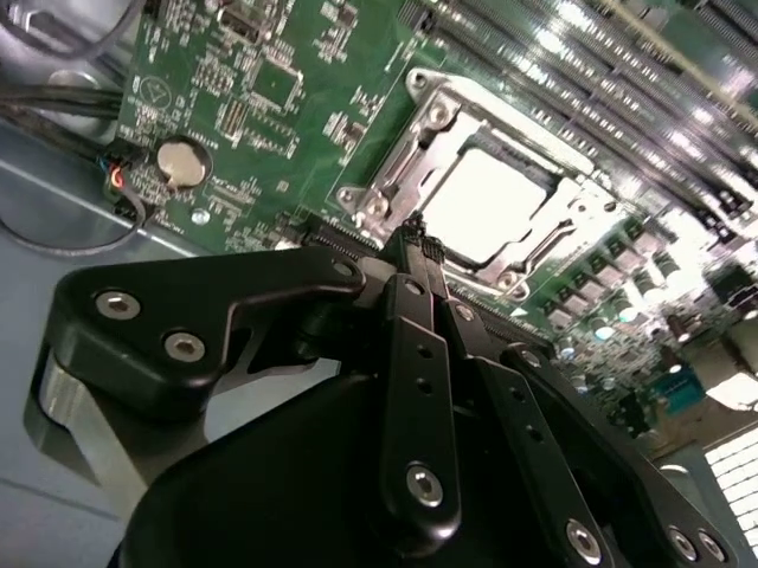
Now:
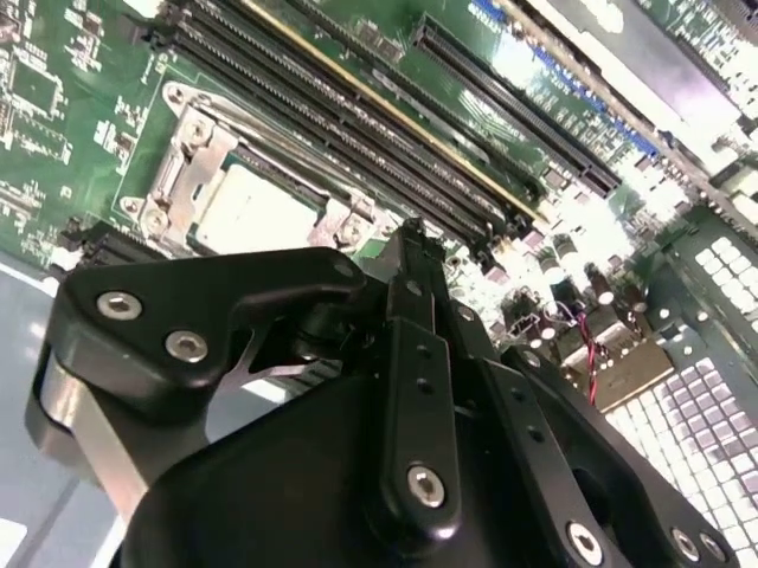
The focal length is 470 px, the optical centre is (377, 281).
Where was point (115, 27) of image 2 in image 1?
[371, 16]
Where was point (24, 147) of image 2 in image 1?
[250, 144]
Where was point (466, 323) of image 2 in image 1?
on the gripper
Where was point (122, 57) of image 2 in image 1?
[370, 46]
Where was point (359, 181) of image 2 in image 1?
[591, 157]
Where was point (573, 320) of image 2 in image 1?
out of view
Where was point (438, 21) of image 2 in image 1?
out of view
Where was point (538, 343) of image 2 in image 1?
[755, 314]
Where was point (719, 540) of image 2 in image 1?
on the gripper
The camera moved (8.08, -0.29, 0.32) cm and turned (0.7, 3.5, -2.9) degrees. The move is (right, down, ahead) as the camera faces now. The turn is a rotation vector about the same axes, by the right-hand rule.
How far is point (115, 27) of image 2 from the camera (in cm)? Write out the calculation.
Same point in image 1: (371, 16)
Lens distortion: small
With the camera's turn undone = (371, 16) rotated by (-0.7, -3.5, 2.9) degrees = (356, 22)
Shift in x = 356 - 115 = 241 px
Pixels from centre = 356 - 377 = -21 px
Depth = (focal length * move right - pixels from centre * move ahead) / shift = (470 * 8.08 - (-21) * 0.32) / 241 = (3797.6 - (-6.72)) / 241 = 3804.32 / 241 = 15.8 cm
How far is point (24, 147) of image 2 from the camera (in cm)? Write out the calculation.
Same point in image 1: (250, 144)
Lens distortion: small
With the camera's turn undone = (250, 144) rotated by (-0.7, -3.5, 2.9) degrees = (226, 141)
Shift in x = 226 - 24 = 202 px
Pixels from centre = 226 - 377 = -151 px
Depth = (focal length * move right - pixels from centre * move ahead) / shift = (470 * 8.08 - (-151) * 0.32) / 202 = (3797.6 - (-48.32)) / 202 = 3845.92 / 202 = 19.0 cm
